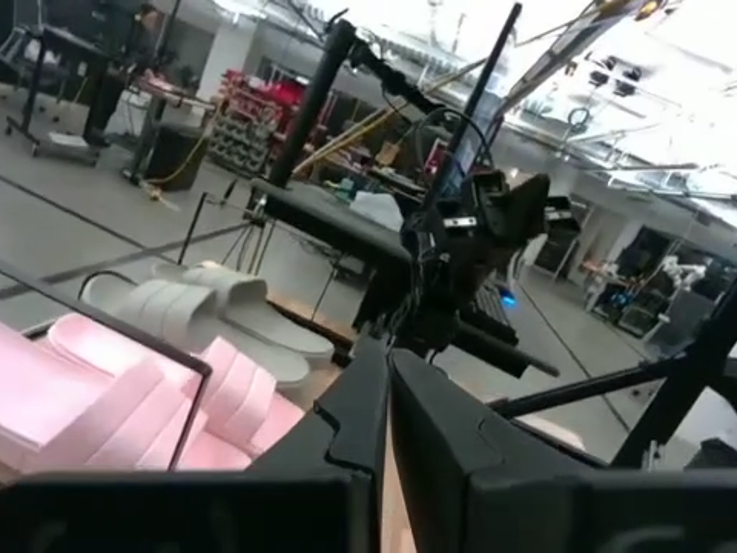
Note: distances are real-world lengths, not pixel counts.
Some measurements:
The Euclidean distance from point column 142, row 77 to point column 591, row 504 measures 511 centimetres.
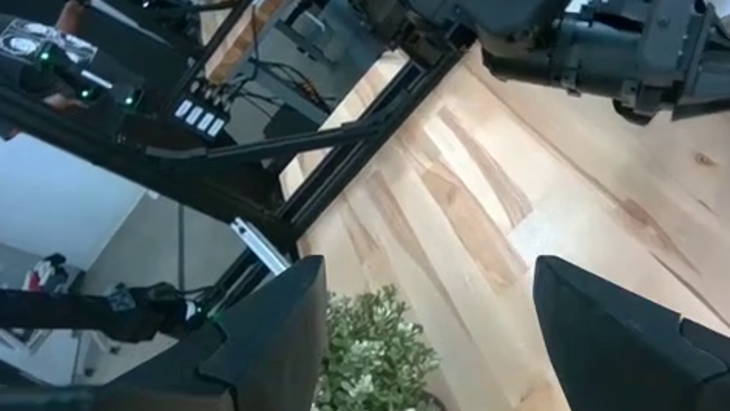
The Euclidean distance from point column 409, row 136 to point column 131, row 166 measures 37 centimetres.
